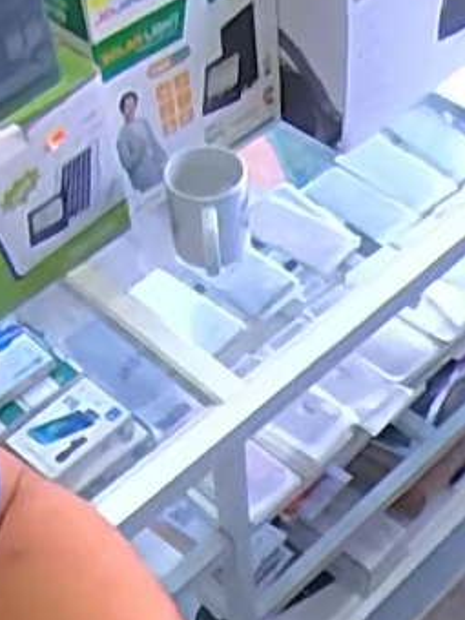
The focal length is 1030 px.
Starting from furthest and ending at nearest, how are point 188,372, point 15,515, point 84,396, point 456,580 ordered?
point 456,580
point 84,396
point 188,372
point 15,515

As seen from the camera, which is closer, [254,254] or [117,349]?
[117,349]

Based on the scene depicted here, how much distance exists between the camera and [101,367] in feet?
4.05

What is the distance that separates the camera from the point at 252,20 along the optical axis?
3.343 ft

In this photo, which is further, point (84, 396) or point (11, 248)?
point (84, 396)

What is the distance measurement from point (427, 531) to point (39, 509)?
133.1 cm

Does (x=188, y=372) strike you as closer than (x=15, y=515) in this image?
No

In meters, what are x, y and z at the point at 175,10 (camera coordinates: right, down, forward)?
(-0.051, -0.269, 0.931)

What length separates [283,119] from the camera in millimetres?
1145

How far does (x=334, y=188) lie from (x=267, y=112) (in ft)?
1.04

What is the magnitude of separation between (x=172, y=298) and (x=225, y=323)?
82 mm

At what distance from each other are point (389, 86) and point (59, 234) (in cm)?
40.3

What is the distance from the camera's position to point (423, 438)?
4.908ft

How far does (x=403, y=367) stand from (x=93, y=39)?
572mm

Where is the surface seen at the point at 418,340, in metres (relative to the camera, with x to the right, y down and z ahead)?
(0.229, 0.037, 1.267)

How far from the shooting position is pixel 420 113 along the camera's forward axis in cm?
150.1

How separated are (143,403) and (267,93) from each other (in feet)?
1.27

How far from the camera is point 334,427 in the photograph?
3.939ft

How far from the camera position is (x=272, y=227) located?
137.4 cm

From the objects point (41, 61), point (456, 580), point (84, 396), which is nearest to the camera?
point (41, 61)

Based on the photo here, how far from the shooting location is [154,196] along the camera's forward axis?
41.07 inches

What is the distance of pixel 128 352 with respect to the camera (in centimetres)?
123.4

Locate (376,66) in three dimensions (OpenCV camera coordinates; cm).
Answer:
(15.1, -25.4, 108.1)
